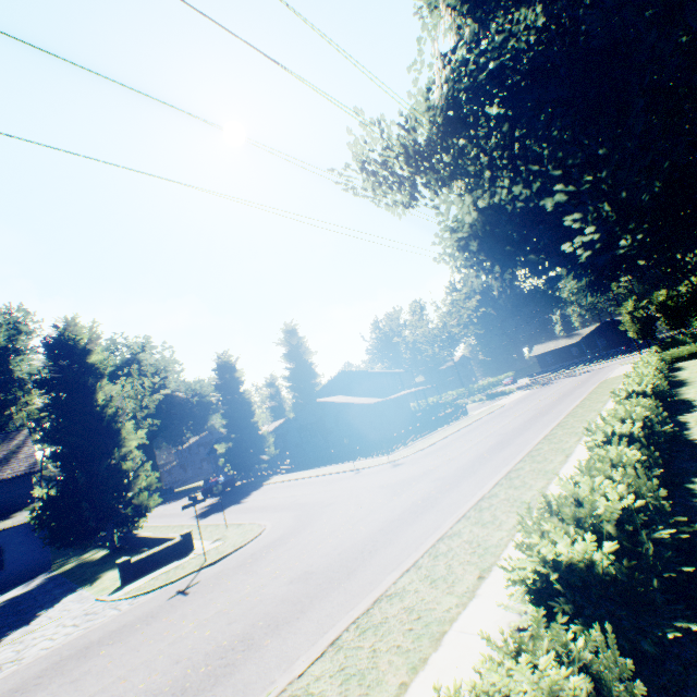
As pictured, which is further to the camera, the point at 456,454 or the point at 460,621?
the point at 456,454

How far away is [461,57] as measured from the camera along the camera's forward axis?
11227mm

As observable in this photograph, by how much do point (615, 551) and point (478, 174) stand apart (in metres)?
12.1

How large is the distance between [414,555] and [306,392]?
60.9 metres

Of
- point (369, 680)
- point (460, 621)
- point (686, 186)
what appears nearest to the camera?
point (369, 680)

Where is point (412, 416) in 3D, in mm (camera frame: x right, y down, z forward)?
(9592, 10248, 52469)

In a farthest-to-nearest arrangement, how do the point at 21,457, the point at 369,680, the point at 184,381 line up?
the point at 184,381, the point at 21,457, the point at 369,680

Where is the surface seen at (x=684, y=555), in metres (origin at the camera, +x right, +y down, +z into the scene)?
(5.15, 3.18, 5.34)

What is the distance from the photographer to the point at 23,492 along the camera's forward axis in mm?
27016

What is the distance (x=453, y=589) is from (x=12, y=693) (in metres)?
10.5

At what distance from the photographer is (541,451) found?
14.4 metres

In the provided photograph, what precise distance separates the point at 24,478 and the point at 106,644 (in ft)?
86.5

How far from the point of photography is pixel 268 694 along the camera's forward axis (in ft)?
18.4

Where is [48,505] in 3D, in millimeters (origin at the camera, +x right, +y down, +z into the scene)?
(-17178, 9010, 19953)

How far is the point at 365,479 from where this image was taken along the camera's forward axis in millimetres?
20391

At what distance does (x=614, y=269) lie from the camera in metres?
16.8

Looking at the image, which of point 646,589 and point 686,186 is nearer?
point 646,589

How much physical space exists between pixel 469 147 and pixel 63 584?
27.3 metres

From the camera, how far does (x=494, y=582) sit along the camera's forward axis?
652 centimetres

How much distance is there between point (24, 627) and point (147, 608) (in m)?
6.23

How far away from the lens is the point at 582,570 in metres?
4.64

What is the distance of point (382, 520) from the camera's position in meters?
12.3

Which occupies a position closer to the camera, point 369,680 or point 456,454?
point 369,680
